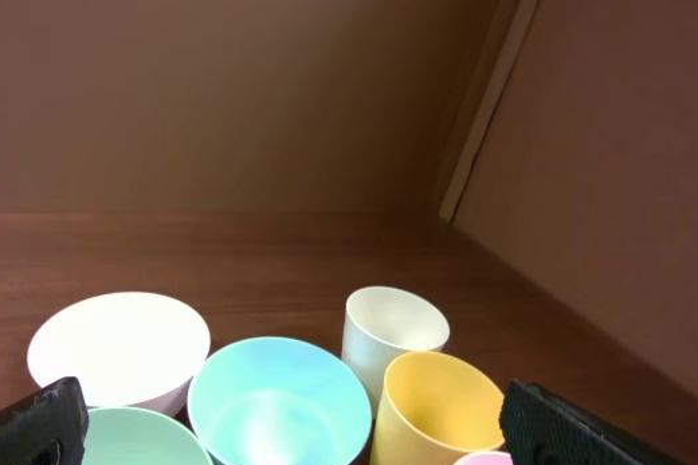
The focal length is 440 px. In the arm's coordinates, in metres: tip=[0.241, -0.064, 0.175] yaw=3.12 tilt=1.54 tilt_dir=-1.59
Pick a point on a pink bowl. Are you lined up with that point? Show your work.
Pink bowl: pixel (483, 461)
Spot straight below the gripper: below the picture
Offset right in the picture ≈ 0.110 m
Offset up in the picture ≈ 0.080 m
Picture right, in the arm's axes = (cos(yaw), sin(yaw)) = (cos(3.12), sin(3.12)) = (-1.000, 0.022)
Picture up, in the arm's axes = (-sin(yaw), cos(yaw)) = (-0.022, -1.000)
Move = offset right * picture right + offset up * picture up = 0.110 * (-1.000, 0.022) + 0.080 * (-0.022, -1.000) = (-0.112, -0.078) m
New position = tip + move = (0.241, -0.064) + (-0.112, -0.078) = (0.129, -0.142) m
Length of the move = sqrt((-0.112)^2 + (-0.078)^2) = 0.136 m
Lined up (within 0.02 m)? 0.136 >= 0.02, so no
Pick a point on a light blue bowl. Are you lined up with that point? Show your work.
Light blue bowl: pixel (277, 403)
Spot straight below the gripper: below the picture
Offset right in the picture ≈ 0.007 m
Offset up in the picture ≈ 0.176 m
Picture right, in the arm's axes = (cos(yaw), sin(yaw)) = (cos(3.12), sin(3.12)) = (-1.000, 0.022)
Picture up, in the arm's axes = (-sin(yaw), cos(yaw)) = (-0.022, -1.000)
Move = offset right * picture right + offset up * picture up = 0.007 * (-1.000, 0.022) + 0.176 * (-0.022, -1.000) = (-0.011, -0.176) m
New position = tip + move = (0.241, -0.064) + (-0.011, -0.176) = (0.230, -0.240) m
Length of the move = sqrt((-0.011)^2 + (-0.176)^2) = 0.176 m
Lined up (within 0.02 m)? 0.176 >= 0.02, so no
